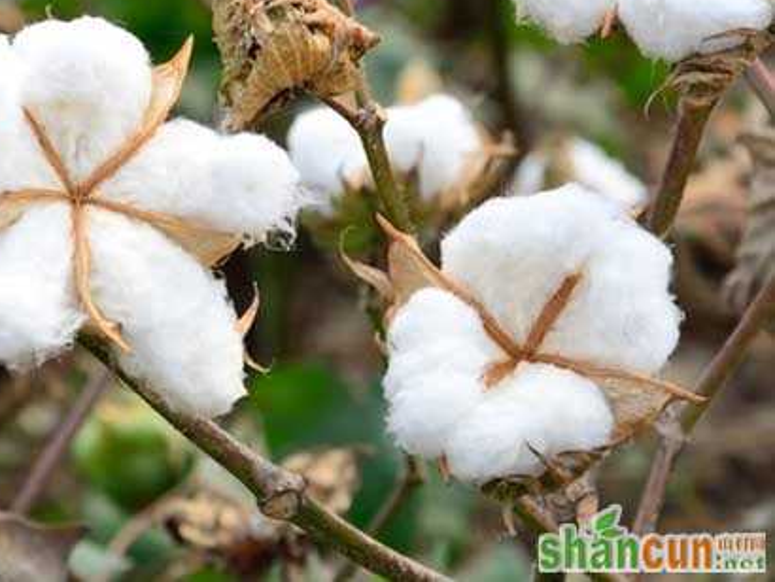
* **estimated depth of the fluffy white fiber tuft at (516, 295):** 72.8 cm
* **the spot at pixel (223, 378) depth value:** 70.6 cm
* **camera-to-spot at pixel (165, 172) distance:** 71.5 cm
* **the fluffy white fiber tuft at (516, 295)–the spot at pixel (539, 371) distance:** 1.8 cm
